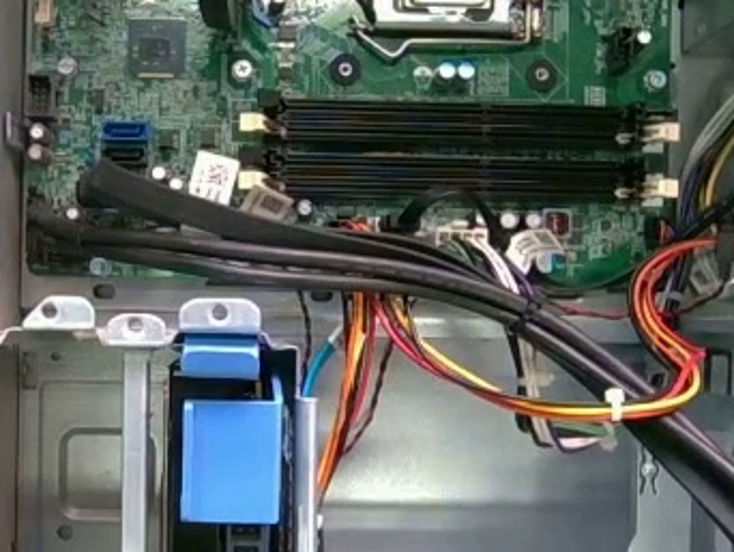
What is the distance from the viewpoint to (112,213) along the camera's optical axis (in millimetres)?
303

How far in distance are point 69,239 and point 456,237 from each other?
133mm

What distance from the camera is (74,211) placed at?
0.302 metres

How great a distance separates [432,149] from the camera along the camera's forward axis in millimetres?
330

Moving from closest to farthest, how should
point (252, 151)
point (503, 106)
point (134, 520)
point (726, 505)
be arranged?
point (134, 520) < point (726, 505) < point (252, 151) < point (503, 106)

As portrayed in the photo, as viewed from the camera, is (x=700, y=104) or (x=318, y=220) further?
(x=700, y=104)

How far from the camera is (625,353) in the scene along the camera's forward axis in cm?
35.0

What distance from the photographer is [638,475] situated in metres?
0.293

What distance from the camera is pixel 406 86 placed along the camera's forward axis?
0.333 metres

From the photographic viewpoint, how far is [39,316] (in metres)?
0.172

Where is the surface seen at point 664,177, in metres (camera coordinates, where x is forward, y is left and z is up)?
(0.329, -0.107, 0.035)

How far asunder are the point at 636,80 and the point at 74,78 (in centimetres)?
21.5

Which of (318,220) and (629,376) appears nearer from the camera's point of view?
(629,376)

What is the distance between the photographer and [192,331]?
17.9 centimetres

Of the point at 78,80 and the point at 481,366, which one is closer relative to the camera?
the point at 78,80

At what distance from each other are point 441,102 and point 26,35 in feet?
0.523

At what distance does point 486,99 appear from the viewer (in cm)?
33.7

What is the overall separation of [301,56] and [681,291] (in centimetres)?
16.6

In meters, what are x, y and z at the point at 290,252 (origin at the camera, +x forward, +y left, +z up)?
(0.252, 0.023, 0.007)

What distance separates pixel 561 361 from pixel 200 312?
13.6 cm

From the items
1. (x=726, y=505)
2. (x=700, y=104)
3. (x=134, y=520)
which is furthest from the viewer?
(x=700, y=104)

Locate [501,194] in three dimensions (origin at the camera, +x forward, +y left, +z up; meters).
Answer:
(0.331, -0.049, 0.030)

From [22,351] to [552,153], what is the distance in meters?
0.218
